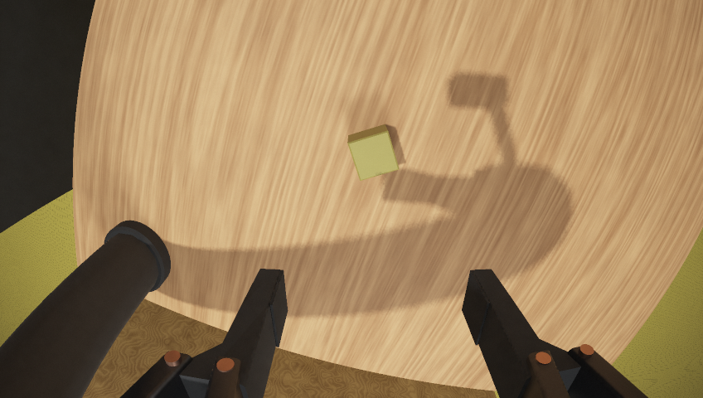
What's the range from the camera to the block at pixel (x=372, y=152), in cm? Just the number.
28.5
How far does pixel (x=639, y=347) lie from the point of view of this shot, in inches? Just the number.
52.2
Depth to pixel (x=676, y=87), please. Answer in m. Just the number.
0.277
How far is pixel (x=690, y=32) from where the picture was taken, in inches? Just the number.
9.8
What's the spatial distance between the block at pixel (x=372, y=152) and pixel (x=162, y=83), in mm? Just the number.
217
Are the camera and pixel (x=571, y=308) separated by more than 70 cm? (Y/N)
N
